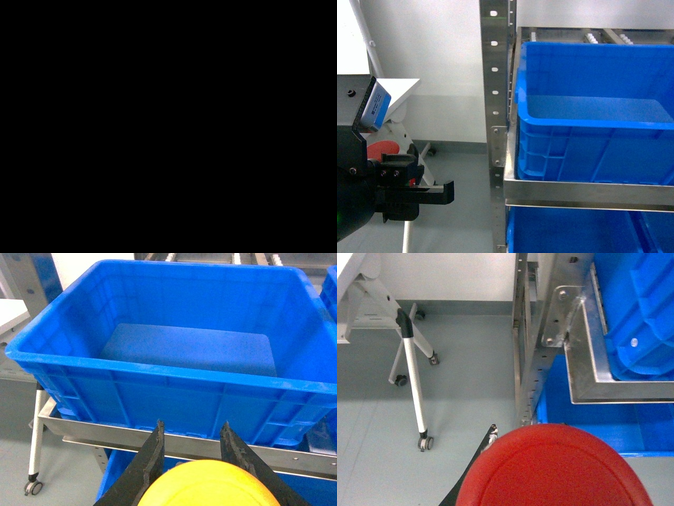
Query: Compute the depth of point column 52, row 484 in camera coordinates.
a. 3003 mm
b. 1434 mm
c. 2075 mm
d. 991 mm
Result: d
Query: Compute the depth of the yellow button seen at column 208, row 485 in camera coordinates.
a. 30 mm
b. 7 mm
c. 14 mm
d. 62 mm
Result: d
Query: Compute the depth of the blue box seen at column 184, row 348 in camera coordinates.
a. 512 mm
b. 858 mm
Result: a
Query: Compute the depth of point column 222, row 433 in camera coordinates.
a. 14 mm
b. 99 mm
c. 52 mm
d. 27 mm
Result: b
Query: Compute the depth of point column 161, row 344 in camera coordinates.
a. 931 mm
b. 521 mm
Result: b
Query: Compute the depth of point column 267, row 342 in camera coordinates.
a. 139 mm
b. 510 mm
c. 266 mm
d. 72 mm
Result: b
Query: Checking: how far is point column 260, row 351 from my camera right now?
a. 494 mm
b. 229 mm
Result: a
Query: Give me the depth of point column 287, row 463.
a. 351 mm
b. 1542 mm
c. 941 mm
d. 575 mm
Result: a
